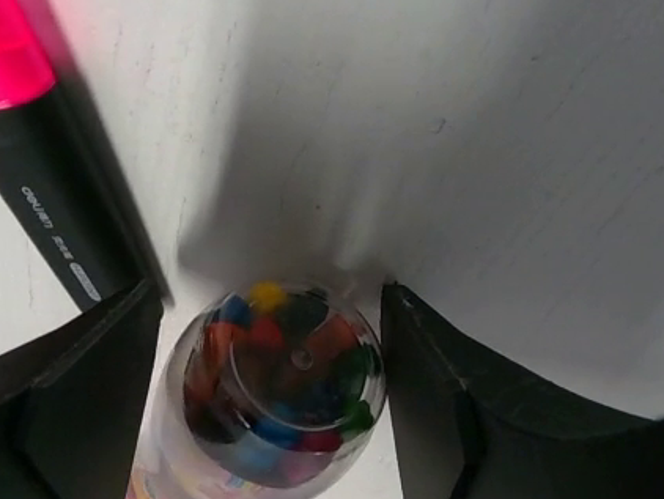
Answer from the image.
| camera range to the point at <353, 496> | 23 cm |
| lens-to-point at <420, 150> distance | 12 cm |
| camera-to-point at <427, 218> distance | 13 cm |
